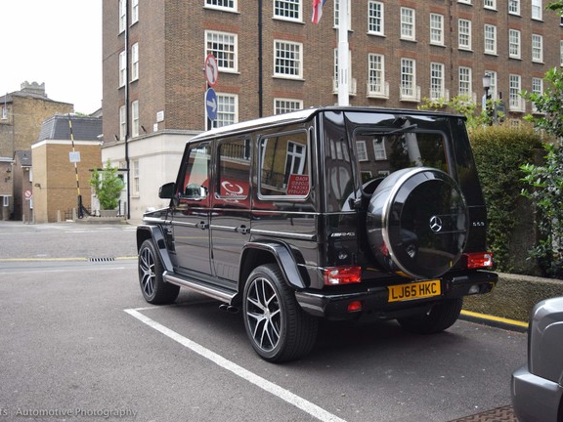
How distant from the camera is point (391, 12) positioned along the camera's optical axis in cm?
3521

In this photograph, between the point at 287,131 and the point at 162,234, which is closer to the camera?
the point at 287,131

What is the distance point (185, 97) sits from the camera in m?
29.5

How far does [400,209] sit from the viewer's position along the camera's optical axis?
14.8 ft

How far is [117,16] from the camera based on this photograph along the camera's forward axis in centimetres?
3594

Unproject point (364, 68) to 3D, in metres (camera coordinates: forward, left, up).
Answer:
(34.19, -4.94, 8.51)

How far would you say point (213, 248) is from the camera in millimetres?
6243

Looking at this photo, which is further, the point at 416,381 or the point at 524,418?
the point at 416,381

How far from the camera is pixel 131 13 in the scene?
33.6 m

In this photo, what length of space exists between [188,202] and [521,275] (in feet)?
12.9

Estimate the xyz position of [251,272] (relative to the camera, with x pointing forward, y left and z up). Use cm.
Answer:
(543, 28, -58)

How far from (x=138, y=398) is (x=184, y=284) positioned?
226cm

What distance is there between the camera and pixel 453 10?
37.8m

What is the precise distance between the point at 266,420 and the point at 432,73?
3621 centimetres

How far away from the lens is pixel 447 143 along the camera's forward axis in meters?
5.38

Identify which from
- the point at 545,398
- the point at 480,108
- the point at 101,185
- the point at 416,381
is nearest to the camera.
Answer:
the point at 545,398

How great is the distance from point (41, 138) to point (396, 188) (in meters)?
50.8

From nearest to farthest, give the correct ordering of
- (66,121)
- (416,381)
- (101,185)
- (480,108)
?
(416,381) < (101,185) < (480,108) < (66,121)

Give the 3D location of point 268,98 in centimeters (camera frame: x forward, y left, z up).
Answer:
(3119, 72, 614)

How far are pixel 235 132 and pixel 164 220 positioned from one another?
209 cm

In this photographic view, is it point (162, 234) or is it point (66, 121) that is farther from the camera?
point (66, 121)

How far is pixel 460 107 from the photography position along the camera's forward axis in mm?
18183

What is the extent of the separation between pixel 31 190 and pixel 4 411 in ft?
196
